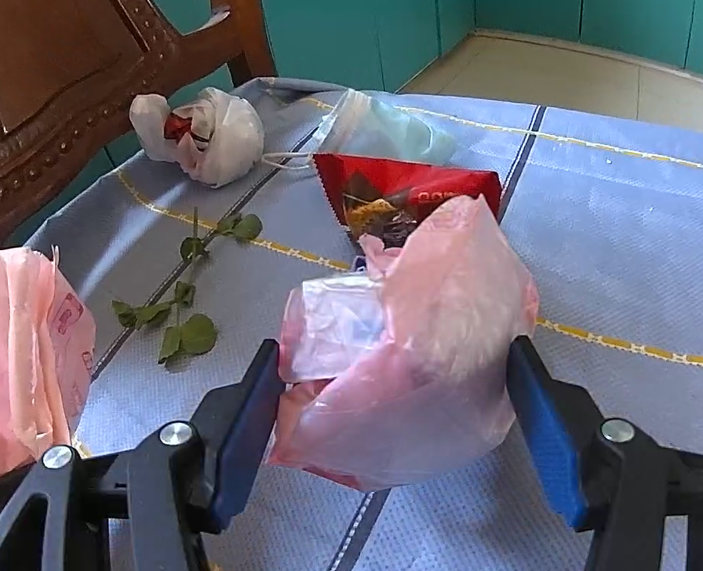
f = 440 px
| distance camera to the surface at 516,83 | 1207 mm |
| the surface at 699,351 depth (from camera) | 148 mm |
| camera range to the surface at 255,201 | 287 mm |
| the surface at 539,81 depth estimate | 1199 mm |
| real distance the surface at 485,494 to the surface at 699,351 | 114 mm |
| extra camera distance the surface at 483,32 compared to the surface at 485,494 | 1343 mm |
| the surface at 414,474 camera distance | 111 mm |
